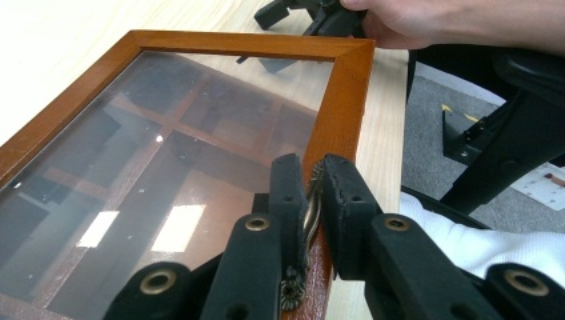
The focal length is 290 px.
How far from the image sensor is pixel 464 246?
355 mm

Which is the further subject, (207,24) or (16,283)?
(207,24)

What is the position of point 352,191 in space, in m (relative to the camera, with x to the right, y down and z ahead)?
(0.020, 0.009, 0.082)

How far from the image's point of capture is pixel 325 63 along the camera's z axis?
21.0cm

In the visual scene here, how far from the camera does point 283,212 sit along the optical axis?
78 mm

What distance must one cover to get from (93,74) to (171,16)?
161 mm

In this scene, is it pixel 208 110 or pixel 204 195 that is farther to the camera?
pixel 208 110

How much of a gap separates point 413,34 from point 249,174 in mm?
269

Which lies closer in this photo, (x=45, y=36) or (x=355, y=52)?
(x=355, y=52)

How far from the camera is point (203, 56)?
23.8 centimetres

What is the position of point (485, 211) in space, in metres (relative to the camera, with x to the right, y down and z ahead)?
(0.894, 0.225, 1.263)

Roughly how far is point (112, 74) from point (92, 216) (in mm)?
127

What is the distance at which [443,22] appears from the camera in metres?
0.315

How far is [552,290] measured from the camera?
0.179ft

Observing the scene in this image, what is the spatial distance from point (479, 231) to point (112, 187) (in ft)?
1.374

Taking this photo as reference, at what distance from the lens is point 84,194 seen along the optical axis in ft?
0.552

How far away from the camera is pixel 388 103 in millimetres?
367
